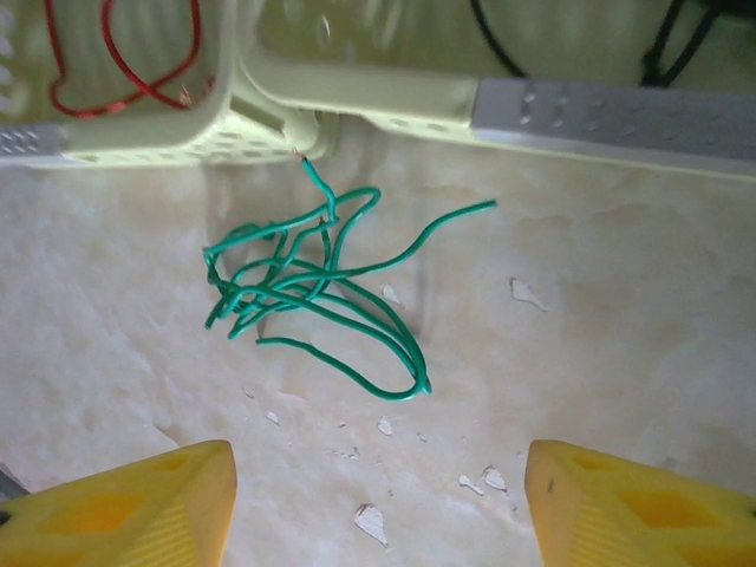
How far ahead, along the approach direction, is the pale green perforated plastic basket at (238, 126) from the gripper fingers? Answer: 3.0 inches
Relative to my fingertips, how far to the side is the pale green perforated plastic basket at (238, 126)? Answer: 1.7 inches left
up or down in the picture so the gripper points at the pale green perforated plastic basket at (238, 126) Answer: up
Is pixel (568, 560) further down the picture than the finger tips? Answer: yes
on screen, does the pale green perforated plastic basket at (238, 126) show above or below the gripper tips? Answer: above
